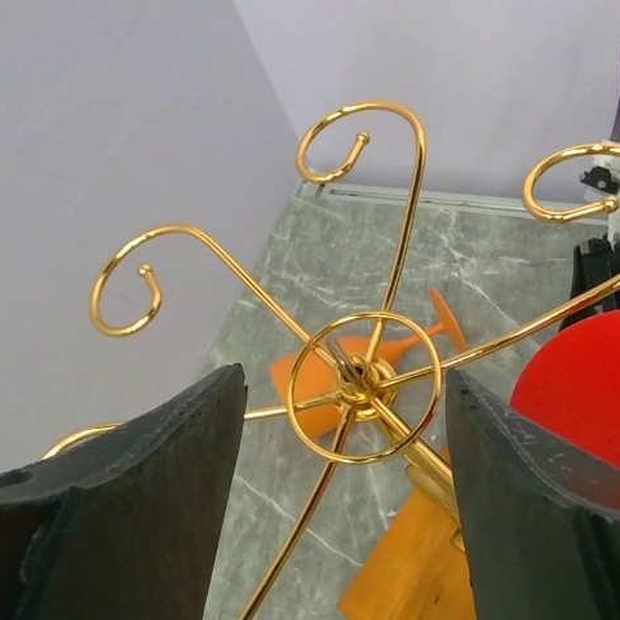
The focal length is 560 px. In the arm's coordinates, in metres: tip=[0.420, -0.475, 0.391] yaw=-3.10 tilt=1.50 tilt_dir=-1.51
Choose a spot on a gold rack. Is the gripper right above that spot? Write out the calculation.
Gold rack: pixel (359, 375)
Going straight down, the gripper lands at: (482, 594)
Error right in the image ≈ -0.007 m
Error up in the image ≈ 0.022 m
Image right, in the arm's axes = (cos(yaw), sin(yaw)) = (cos(-3.10), sin(-3.10)) = (-0.999, -0.042)
Image up, in the arm's axes = (-sin(yaw), cos(yaw)) = (0.042, -0.999)
Move = error right × image right + error up × image up = -0.007 × (-0.999, -0.042) + 0.022 × (0.042, -0.999) = (0.008, -0.022) m
Target = tip + move = (0.420, -0.475) + (0.008, -0.022) = (0.428, -0.497) m
Length of the move = √(0.008² + (-0.022)²) = 0.023 m
Lined up (within 0.02 m)? 0.023 ≥ 0.02, so no
